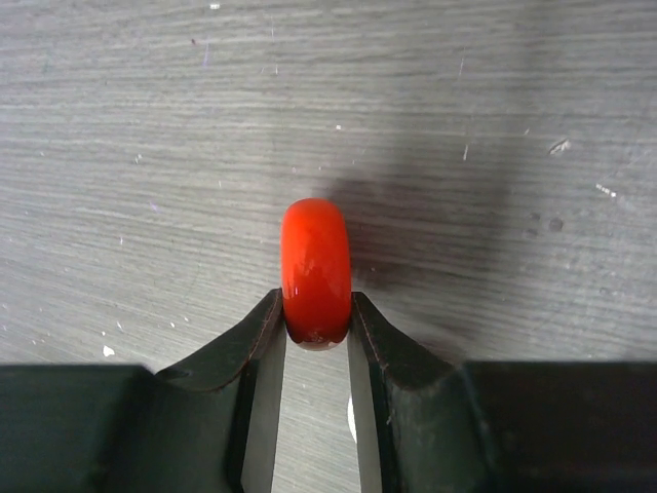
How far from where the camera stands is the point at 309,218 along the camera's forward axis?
0.117 metres

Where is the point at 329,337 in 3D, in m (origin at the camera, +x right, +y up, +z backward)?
(0.002, -0.025, -0.119)

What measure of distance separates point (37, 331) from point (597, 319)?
1.060ft

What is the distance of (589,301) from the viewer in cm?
12.2

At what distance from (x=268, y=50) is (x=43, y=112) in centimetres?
13.8

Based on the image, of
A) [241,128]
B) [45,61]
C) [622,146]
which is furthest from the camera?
[45,61]

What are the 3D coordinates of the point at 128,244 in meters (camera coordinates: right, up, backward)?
(-0.100, 0.003, -0.206)

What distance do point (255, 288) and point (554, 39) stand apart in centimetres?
13.7

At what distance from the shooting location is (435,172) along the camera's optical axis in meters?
0.129

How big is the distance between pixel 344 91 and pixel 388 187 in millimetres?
35

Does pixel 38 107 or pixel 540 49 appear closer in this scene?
pixel 540 49

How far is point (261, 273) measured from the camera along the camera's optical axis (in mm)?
174

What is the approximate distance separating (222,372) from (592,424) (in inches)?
2.38

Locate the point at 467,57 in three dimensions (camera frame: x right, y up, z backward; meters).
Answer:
(0.042, 0.056, -0.116)

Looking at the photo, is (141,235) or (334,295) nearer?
(334,295)

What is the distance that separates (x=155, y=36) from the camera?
160 mm

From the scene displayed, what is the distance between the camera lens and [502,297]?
13.3 centimetres

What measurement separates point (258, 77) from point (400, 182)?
6.5 centimetres

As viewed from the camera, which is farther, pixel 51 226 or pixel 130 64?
pixel 51 226

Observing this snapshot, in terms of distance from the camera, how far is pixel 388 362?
81 mm

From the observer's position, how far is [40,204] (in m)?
0.229

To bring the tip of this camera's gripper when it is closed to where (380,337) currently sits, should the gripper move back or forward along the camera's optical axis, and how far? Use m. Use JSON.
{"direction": "back", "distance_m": 0.053}

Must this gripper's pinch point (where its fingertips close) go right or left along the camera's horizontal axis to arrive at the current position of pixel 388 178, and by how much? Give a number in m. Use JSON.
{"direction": "right", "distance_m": 0.024}

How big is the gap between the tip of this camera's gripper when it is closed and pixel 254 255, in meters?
0.039

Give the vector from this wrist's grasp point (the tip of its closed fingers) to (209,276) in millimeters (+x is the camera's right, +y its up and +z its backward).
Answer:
(-50, 6, -38)

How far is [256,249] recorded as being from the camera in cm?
17.1

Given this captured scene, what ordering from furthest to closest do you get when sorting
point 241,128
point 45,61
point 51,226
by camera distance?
point 51,226 → point 45,61 → point 241,128
